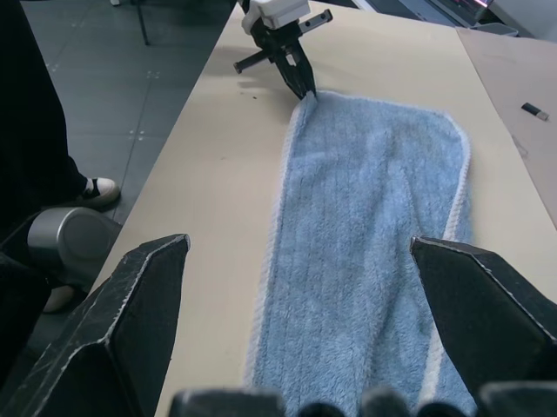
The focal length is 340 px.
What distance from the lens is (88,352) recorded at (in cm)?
5.5

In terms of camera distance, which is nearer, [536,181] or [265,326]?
[265,326]

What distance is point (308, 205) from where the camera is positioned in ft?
0.974

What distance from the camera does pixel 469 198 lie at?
0.328 m

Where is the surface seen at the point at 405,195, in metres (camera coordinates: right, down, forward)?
(0.121, -0.012, 0.316)

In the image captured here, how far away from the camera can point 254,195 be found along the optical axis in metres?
0.298

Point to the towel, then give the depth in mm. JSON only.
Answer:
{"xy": [373, 218], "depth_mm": 294}

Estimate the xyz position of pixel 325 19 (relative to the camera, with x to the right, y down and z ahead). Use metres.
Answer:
(0.057, -0.209, 0.378)

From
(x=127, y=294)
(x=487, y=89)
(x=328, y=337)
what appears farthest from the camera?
(x=487, y=89)

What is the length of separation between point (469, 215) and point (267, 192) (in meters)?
0.187

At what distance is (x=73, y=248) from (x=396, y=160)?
1.204 feet

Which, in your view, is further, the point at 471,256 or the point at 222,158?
the point at 222,158

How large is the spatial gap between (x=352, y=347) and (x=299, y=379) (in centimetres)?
4.0

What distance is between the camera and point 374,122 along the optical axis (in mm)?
386

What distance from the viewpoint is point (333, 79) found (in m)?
0.438

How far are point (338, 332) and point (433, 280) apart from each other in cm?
15.2

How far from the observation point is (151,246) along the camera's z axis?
3.25 inches

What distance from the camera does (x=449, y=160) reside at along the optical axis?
36.0cm
